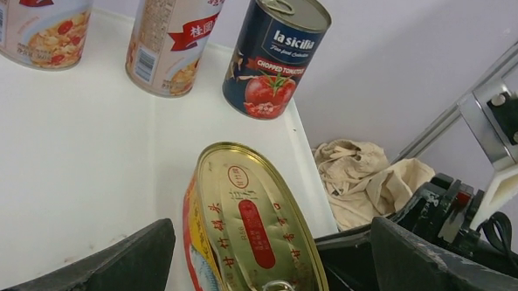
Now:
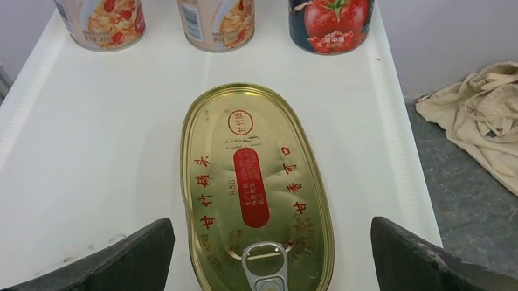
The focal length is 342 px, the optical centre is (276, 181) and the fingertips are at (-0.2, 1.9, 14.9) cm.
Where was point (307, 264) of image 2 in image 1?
out of view
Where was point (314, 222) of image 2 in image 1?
[307, 265]
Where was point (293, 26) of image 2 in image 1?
[230, 89]
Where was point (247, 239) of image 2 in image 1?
[262, 277]
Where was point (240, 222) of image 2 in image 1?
[254, 263]
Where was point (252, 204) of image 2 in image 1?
[260, 248]
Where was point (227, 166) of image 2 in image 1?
[235, 214]
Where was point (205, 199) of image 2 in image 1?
[223, 242]
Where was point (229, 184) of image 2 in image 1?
[239, 230]
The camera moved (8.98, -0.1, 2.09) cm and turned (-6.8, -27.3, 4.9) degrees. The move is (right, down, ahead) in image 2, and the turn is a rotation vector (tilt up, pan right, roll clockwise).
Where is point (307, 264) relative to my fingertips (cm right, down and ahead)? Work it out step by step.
Match in image 1: out of view, so can't triangulate
Estimated depth: about 15.6 cm
Right of the camera = (x - centre x) * depth / focal length = (307 - 276) * 15.6 / 342 = 1.4 cm
Down from the camera = (y - centre y) * depth / focal length = (264 - 181) * 15.6 / 342 = 3.8 cm
From the fingertips = (right, down, depth) - fingertips = (1.4, 3.8, 15.6) - (-0.2, 1.9, 14.9) = (1.6, 1.9, 0.7) cm
Would the fingertips close on that exact spot? maybe
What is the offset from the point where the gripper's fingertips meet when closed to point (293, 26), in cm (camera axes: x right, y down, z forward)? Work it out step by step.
Match in image 1: (230, 89)
Lens distortion: small
Corrected for the turn = (230, 89) rotated by (6.8, 27.3, -4.9) degrees = (389, 35)
Parallax in x = 389 - 293 = 96 px
Pixels from centre = 389 - 276 = 113 px
Depth = (focal length * move right - pixels from centre * move ahead) / parallax = (342 * 8.98 - 113 * 2.09) / 96 = (3071.16 - 236.17) / 96 = 2834.99 / 96 = 29.5 cm
Right of the camera = (x - centre x) * depth / focal length = (293 - 276) * 29.5 / 342 = 1.5 cm
Down from the camera = (y - centre y) * depth / focal length = (26 - 181) * 29.5 / 342 = -13.4 cm
From the fingertips = (right, down, depth) - fingertips = (1.5, -13.4, 29.5) - (-0.2, 1.9, 14.9) = (1.7, -15.3, 14.6) cm
Would the fingertips close on that exact spot? no
